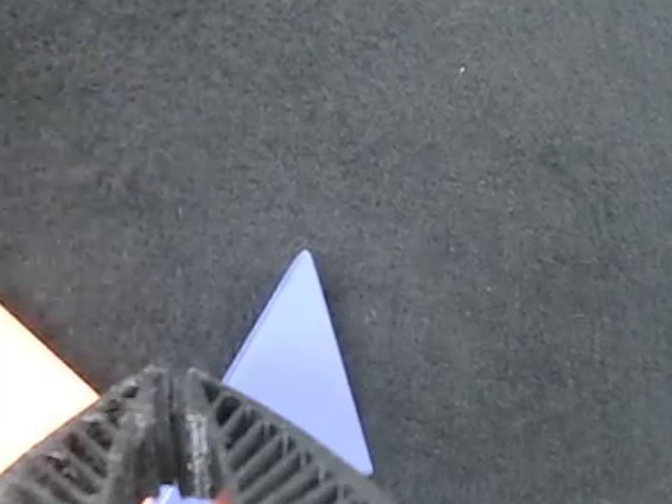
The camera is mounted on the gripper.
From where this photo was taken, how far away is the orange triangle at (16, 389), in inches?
It's roughly 6.0 inches from the lens.
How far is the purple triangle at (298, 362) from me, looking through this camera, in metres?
That's 0.162 metres.
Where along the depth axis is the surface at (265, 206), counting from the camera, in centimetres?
Roughly 18.7 centimetres.
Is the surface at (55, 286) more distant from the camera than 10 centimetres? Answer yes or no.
yes
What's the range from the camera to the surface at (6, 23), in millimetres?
About 181 millimetres from the camera.
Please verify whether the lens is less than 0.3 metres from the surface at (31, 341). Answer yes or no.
yes
